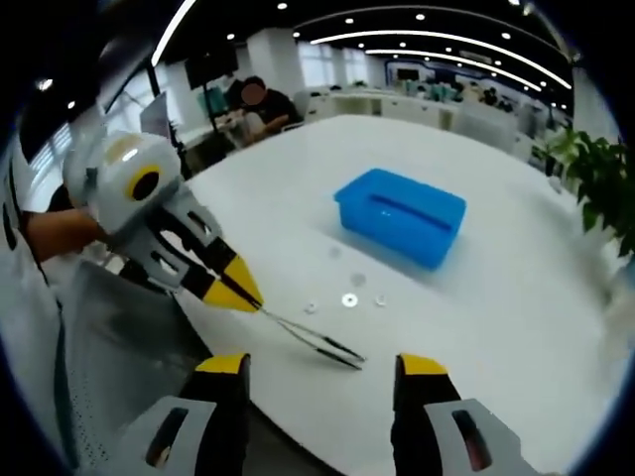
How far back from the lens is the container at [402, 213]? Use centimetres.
32.5 cm
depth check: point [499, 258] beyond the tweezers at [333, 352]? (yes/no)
Yes
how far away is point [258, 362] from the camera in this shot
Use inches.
7.5 in
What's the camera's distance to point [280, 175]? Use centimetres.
48.7 cm
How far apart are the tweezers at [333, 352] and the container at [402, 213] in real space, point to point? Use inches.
9.6 in
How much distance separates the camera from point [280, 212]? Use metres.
0.367 m
